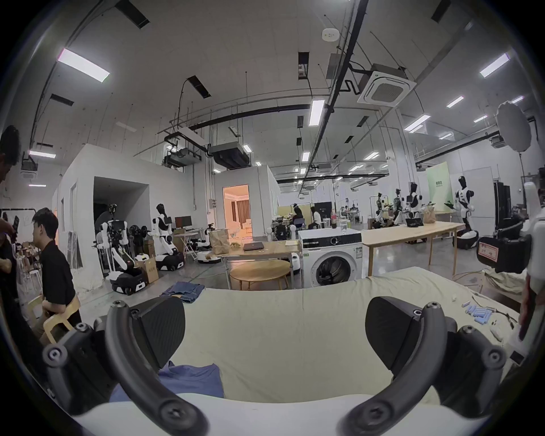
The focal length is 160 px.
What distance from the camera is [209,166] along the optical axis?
6.091m

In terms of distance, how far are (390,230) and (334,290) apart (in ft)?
4.547

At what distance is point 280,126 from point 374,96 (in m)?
5.210

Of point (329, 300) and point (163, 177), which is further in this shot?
point (163, 177)

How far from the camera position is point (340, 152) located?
821.2 cm

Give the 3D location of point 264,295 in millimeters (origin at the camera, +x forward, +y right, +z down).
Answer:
(977, -57, 498)

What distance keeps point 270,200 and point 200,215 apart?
2870 mm

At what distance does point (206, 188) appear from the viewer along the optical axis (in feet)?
19.256

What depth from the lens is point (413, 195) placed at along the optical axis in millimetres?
3067

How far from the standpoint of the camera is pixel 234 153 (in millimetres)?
5130

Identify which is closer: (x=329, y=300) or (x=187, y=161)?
(x=329, y=300)

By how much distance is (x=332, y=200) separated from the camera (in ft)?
25.551

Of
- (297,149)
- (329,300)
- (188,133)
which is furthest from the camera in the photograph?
(297,149)

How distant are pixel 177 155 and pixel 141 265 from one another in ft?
12.961

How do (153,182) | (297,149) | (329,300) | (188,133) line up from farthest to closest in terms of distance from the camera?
1. (297,149)
2. (153,182)
3. (188,133)
4. (329,300)

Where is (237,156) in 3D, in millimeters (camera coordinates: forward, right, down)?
(5323, -1250, -2167)

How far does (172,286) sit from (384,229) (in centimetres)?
238.6

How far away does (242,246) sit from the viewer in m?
1.839

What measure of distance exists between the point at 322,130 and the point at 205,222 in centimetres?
526.6

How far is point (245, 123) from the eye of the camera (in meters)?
6.200

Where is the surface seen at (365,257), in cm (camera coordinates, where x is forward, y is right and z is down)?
(319.9, 208.6, 87.3)

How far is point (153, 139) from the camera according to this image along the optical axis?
4773 mm

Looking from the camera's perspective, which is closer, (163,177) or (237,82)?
(237,82)
